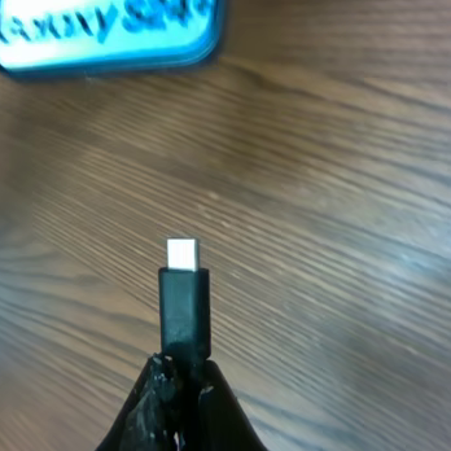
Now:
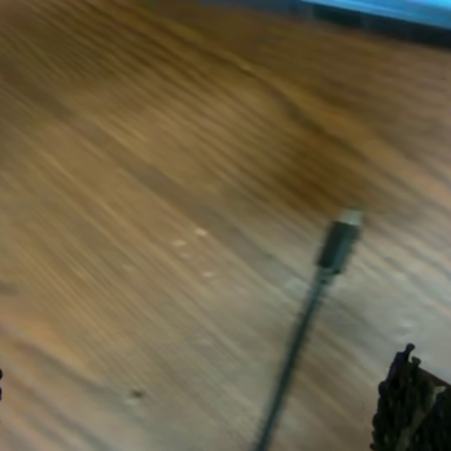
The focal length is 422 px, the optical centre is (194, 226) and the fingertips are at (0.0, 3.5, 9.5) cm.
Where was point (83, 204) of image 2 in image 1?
[128, 201]
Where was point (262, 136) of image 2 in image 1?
[240, 108]
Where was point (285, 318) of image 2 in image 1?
[293, 241]
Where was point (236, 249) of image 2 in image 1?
[242, 200]
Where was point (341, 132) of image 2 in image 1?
[299, 84]
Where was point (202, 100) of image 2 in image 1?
[188, 95]
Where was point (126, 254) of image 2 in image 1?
[168, 228]
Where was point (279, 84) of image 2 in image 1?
[244, 63]
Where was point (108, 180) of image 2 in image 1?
[140, 179]
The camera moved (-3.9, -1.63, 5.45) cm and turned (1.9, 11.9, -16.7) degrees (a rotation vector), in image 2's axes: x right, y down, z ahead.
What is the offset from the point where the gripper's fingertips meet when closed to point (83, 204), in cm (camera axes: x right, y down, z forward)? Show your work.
Match in image 1: (128, 201)
Lens distortion: small
Without the rotation = (128, 201) rotated by (-1.9, -11.9, 16.7) degrees = (44, 182)
Shift in x = 44 - 83 = -39 px
Pixels from centre = 44 - 194 = -150 px
Depth = (focal length * move right - pixels from centre * move ahead) / shift = (422 * (-3.9) - (-150) * 5.45) / (-39) = (-1645.8 - (-817.5)) / (-39) = -828.3 / (-39) = 21.2 cm
Right of the camera = (x - centre x) * depth / focal length = (83 - 194) * 21.2 / 422 = -5.6 cm
Down from the camera = (y - centre y) * depth / focal length = (204 - 226) * 21.2 / 422 = -1.1 cm
From the fingertips = (right, down, depth) - fingertips = (-5.6, -1.1, 21.2) - (0.0, 3.5, 9.5) = (-5.6, -4.6, 11.7) cm
Is that point where the fingertips would close? no
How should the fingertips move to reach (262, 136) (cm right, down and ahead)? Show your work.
Match in image 1: (240, 108)
Lens distortion: small
Without the rotation = (240, 108) rotated by (-1.9, -11.9, 16.7) degrees = (183, 129)
Shift in x = 183 - 262 = -79 px
Pixels from centre = 183 - 194 = -11 px
Depth = (focal length * move right - pixels from centre * move ahead) / shift = (422 * (-3.9) - (-11) * 5.45) / (-79) = (-1645.8 - (-59.95)) / (-79) = -1585.85 / (-79) = 20.1 cm
Right of the camera = (x - centre x) * depth / focal length = (262 - 194) * 20.1 / 422 = 3.2 cm
Down from the camera = (y - centre y) * depth / focal length = (136 - 226) * 20.1 / 422 = -4.3 cm
From the fingertips = (right, down, depth) - fingertips = (3.2, -4.3, 20.1) - (0.0, 3.5, 9.5) = (3.2, -7.8, 10.6) cm
Is that point where the fingertips would close? no
